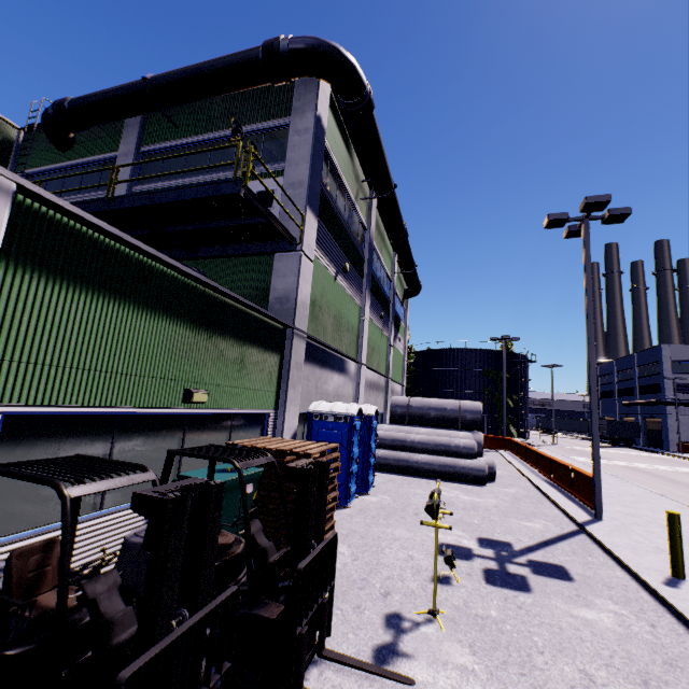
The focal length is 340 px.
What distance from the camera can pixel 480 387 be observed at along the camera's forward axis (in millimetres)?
48344

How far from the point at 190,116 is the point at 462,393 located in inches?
1761

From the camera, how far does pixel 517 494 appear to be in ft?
44.0

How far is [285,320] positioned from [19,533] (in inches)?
290

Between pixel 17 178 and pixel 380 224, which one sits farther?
pixel 380 224

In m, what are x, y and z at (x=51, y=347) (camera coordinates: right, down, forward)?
(-3.74, 0.03, 4.39)

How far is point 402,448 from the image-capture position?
16.3m

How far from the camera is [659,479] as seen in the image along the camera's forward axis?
21141 mm

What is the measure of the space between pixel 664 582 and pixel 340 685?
6596 millimetres

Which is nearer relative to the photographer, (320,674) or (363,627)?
(320,674)

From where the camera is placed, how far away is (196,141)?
13.5m

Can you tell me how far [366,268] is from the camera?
1880 cm

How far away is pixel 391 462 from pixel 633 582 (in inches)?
387

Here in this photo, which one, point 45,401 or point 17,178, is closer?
point 17,178

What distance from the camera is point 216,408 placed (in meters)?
7.46

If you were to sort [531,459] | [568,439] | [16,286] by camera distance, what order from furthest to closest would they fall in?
[568,439], [531,459], [16,286]

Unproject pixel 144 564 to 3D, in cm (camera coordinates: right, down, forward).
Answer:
(-232, 255, 400)

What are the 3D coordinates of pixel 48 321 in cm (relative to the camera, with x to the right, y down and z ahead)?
(-374, -29, 436)

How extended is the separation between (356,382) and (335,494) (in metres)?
9.91

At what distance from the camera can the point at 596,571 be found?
7000 millimetres

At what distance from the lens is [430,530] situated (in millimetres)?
8641

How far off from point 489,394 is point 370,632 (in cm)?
4793

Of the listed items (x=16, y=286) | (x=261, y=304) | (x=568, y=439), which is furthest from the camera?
(x=568, y=439)
